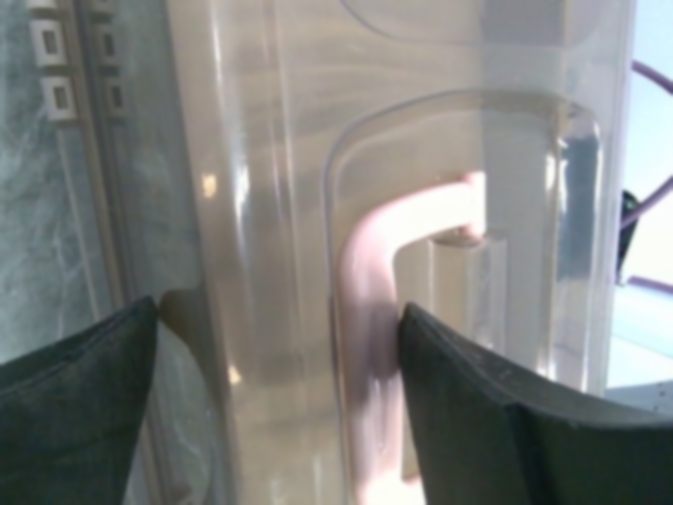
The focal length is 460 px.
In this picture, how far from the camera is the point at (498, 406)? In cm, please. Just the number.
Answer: 7.5
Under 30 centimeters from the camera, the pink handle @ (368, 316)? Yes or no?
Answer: Yes.
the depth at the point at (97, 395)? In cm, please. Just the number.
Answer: 9.5
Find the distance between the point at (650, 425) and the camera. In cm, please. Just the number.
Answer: 4.5
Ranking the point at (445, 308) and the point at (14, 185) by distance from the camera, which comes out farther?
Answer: point at (14, 185)
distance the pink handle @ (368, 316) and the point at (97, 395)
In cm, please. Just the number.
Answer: 7.7
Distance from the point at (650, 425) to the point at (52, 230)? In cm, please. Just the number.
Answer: 28.4
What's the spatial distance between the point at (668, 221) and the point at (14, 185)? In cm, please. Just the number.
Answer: 83.6
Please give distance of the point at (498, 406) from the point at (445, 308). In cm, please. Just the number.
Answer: 9.5
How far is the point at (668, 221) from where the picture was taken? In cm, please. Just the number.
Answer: 72.5
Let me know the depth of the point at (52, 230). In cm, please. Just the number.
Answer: 24.9
